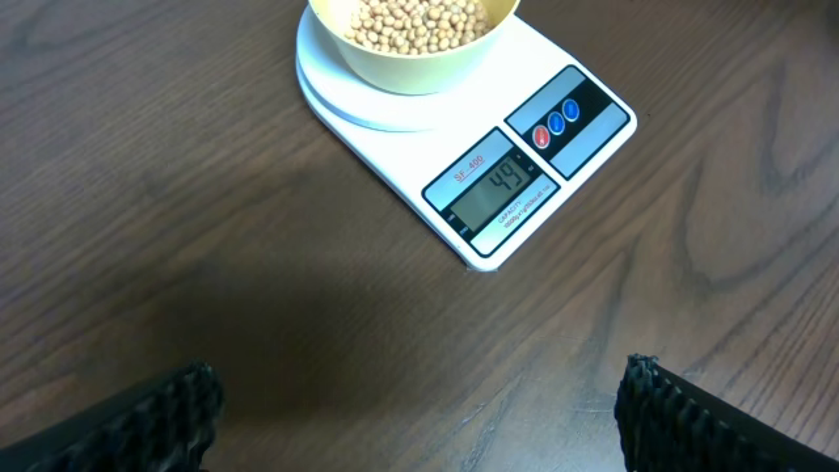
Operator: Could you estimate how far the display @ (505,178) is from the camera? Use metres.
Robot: Around 0.255 m.
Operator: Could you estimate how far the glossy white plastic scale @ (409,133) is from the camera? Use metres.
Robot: Around 0.260 m.
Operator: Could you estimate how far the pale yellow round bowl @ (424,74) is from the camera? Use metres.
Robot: Around 0.224 m.
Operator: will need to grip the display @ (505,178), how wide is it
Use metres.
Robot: Approximately 0.019 m.
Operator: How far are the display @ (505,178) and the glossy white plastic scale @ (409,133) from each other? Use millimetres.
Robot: They're about 64 mm apart.
